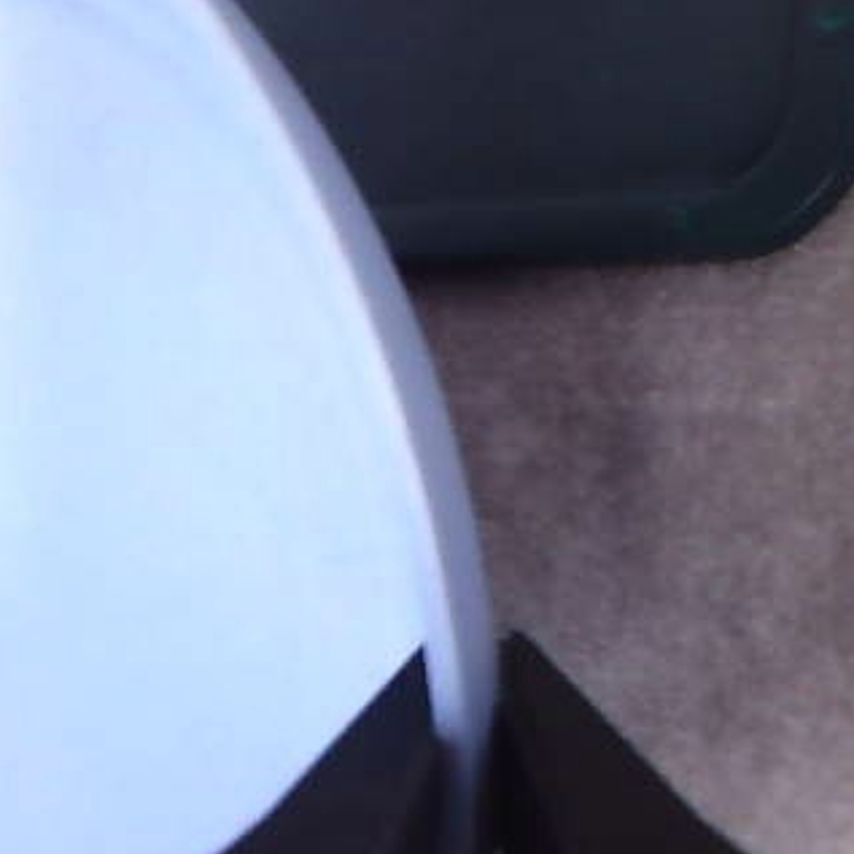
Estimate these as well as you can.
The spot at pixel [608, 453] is 0.0cm above the work surface.
